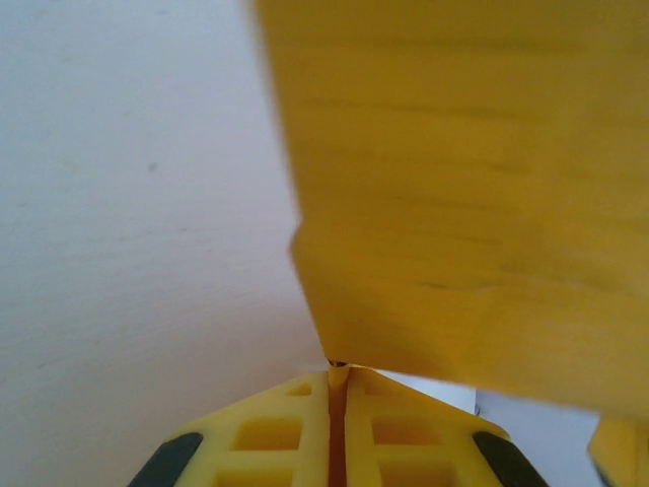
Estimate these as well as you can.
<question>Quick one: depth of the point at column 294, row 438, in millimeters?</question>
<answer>Roughly 69 mm from the viewpoint.</answer>
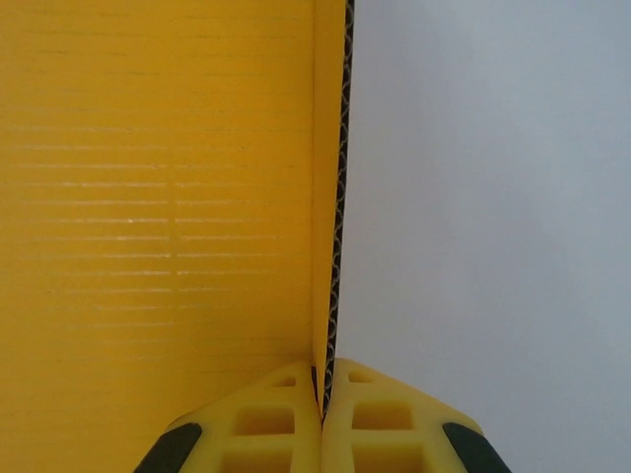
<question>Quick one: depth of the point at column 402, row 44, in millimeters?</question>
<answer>Roughly 154 mm from the viewpoint.</answer>
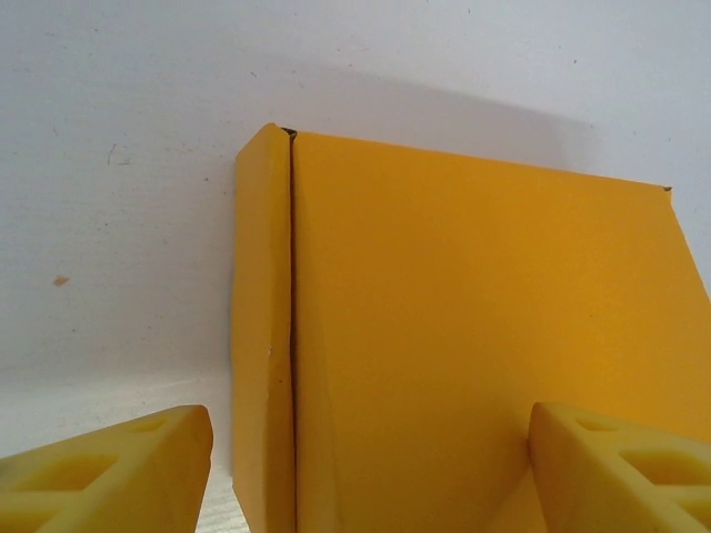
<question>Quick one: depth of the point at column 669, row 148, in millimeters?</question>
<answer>Roughly 228 mm from the viewpoint.</answer>
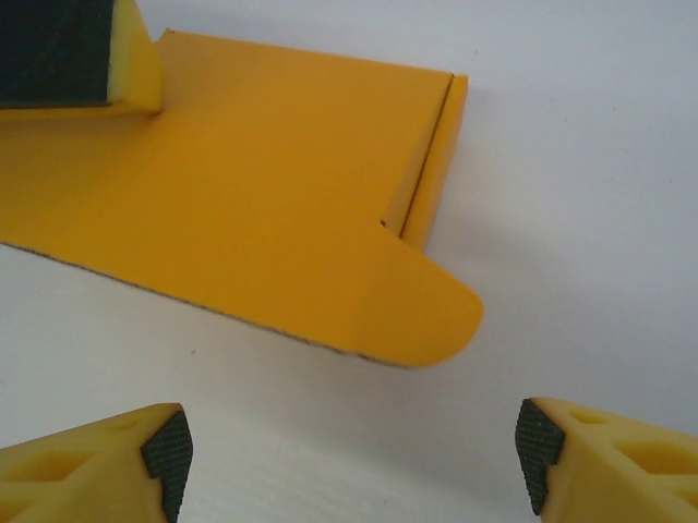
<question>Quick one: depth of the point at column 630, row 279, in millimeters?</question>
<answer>Roughly 177 mm from the viewpoint.</answer>
